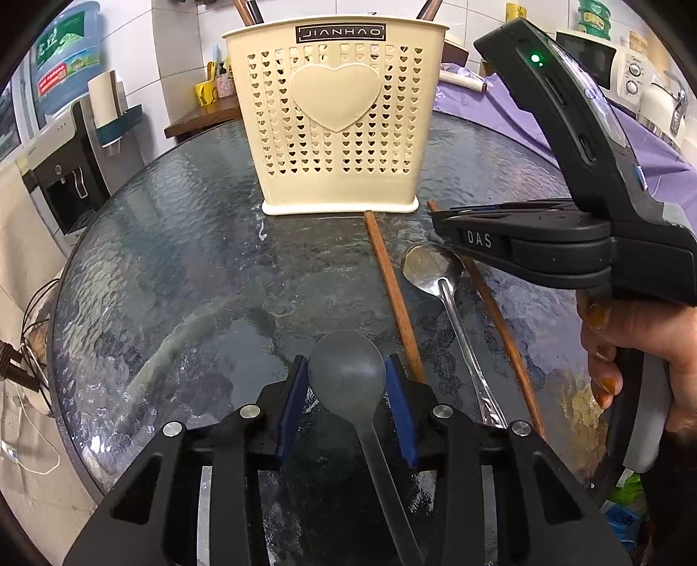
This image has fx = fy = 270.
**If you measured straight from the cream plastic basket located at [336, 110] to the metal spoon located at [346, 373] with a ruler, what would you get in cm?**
15.7

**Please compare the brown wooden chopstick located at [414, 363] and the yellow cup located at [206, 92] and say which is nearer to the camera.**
brown wooden chopstick

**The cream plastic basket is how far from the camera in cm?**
14.4

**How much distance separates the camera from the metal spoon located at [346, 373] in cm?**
11.8

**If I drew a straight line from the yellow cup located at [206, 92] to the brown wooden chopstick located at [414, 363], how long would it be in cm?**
117.7

